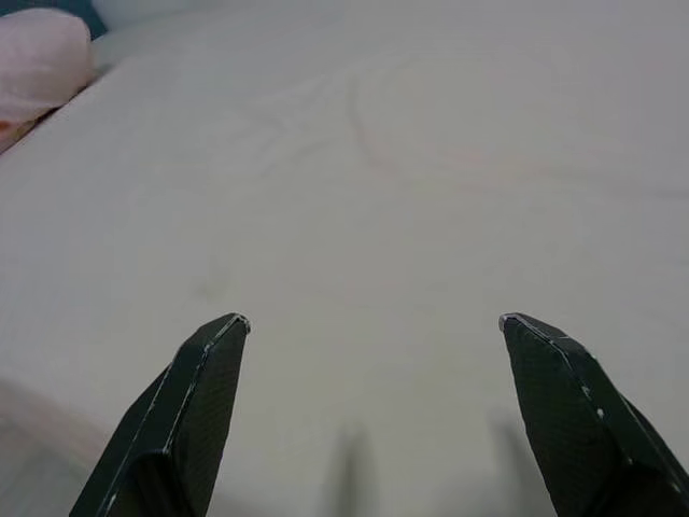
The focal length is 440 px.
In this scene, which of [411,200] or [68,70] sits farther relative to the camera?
[68,70]

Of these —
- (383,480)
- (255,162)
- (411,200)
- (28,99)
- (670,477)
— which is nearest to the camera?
(670,477)

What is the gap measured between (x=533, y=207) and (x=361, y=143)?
0.618ft

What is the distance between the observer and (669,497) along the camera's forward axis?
0.064 m

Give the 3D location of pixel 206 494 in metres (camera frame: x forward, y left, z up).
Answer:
(0.079, 0.026, -0.043)

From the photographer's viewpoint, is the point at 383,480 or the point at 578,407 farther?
the point at 383,480

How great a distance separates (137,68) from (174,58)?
0.087 metres

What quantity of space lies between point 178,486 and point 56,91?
106.1cm

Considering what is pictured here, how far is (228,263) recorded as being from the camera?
33.7 cm

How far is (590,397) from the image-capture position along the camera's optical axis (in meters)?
0.075

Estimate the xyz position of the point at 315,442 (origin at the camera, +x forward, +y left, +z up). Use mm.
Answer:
(212, 15, -90)

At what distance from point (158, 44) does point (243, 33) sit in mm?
199

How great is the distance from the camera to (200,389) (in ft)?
0.257

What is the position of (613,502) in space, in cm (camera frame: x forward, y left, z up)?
(6.9, -4.2, -3.9)

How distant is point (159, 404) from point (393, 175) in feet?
1.047

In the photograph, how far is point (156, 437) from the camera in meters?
0.067

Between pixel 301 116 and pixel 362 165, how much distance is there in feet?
0.479

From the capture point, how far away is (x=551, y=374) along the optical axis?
3.43 inches

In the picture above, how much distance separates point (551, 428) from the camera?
3.38 inches

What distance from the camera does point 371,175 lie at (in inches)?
14.95

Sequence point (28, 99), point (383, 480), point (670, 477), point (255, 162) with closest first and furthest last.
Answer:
1. point (670, 477)
2. point (383, 480)
3. point (255, 162)
4. point (28, 99)

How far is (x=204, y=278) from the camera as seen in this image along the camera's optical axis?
0.332 m

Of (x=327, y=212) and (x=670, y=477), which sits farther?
(x=327, y=212)
